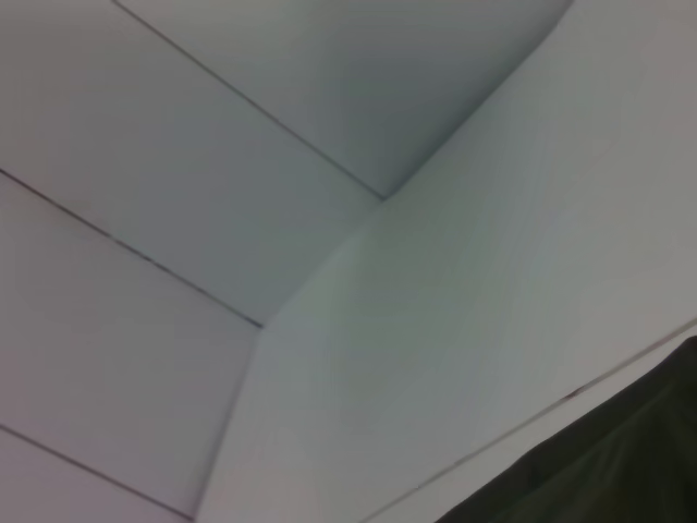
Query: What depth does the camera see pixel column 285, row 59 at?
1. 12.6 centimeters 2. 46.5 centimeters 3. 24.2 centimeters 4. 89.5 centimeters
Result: 4
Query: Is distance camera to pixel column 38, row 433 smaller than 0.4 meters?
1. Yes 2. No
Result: 2
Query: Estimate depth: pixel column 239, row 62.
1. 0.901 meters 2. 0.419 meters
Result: 1
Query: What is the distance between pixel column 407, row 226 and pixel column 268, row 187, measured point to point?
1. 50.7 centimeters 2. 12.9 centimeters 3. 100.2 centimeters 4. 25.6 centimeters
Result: 4
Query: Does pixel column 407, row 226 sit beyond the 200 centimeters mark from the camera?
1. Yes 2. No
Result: 2
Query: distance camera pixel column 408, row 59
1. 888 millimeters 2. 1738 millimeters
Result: 1
